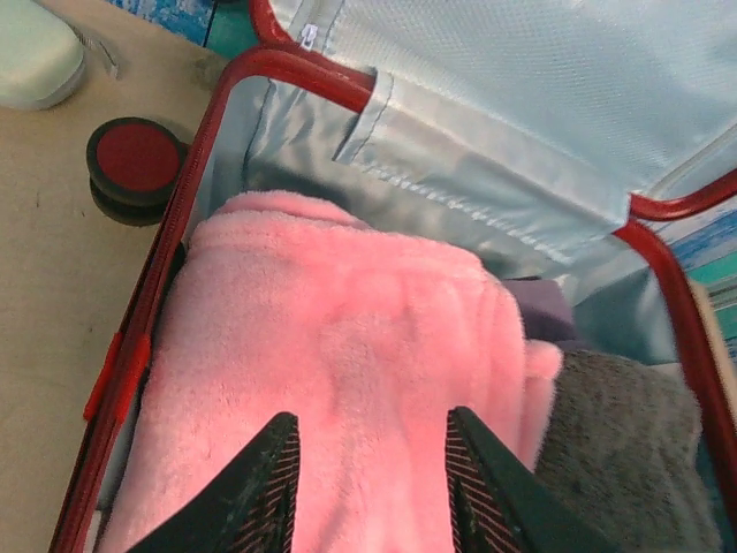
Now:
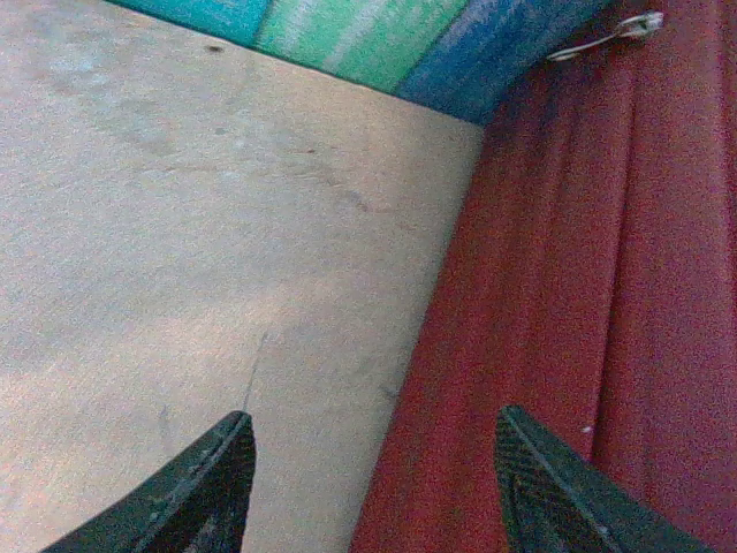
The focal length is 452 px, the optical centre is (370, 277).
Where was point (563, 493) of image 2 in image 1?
on the gripper
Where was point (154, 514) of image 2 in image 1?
on the gripper
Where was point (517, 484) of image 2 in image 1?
on the gripper
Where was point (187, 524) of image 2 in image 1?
on the gripper
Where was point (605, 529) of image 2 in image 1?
on the gripper
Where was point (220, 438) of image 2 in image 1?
on the gripper
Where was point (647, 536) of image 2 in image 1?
on the gripper
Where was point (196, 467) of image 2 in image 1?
on the gripper
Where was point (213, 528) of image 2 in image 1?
on the gripper
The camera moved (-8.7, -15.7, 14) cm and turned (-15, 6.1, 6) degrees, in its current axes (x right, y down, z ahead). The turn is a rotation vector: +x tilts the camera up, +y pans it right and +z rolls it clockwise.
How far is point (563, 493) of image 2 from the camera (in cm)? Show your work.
Match in image 1: it moves with the camera, so can't triangulate
Estimated depth ≈ 6.2 cm
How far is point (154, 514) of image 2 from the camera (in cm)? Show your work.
Match in image 1: it moves with the camera, so can't triangulate
Estimated depth ≈ 5.6 cm
